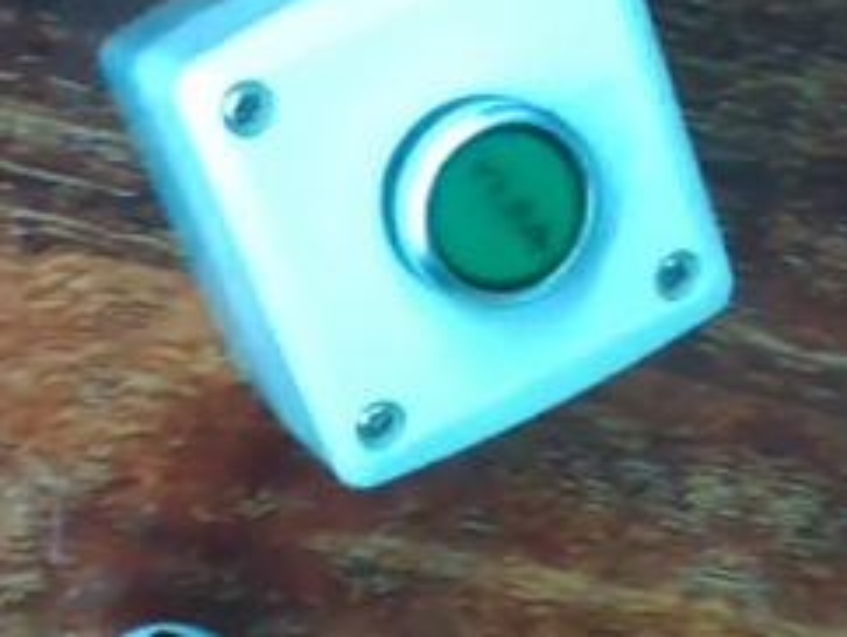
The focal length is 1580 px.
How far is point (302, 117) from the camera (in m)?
0.223
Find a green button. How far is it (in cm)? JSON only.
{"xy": [509, 204], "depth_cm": 22.1}
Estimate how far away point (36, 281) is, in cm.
29.5
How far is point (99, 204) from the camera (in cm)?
29.4
